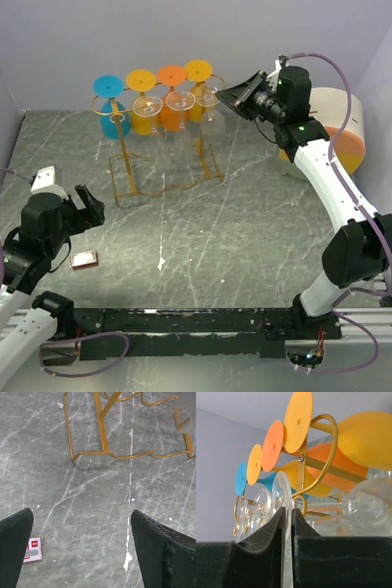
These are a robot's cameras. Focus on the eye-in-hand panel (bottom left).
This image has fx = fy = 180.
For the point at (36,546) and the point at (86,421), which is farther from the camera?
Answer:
The point at (86,421).
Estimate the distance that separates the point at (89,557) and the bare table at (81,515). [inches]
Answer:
3.3 inches.
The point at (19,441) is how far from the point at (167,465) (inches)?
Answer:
14.0 inches.
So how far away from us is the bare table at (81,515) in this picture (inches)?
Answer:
13.6 inches.
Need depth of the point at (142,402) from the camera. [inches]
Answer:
18.4 inches.
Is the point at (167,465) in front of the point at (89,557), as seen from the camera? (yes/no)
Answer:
No.
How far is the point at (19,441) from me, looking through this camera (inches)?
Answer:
12.8 inches.
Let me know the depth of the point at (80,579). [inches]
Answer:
12.7 inches.
